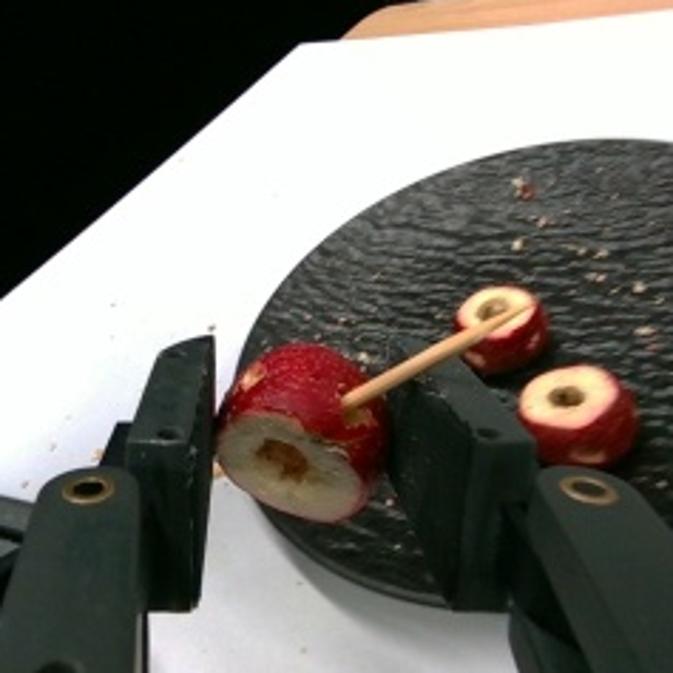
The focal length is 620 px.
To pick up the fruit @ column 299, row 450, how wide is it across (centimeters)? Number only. 2.6
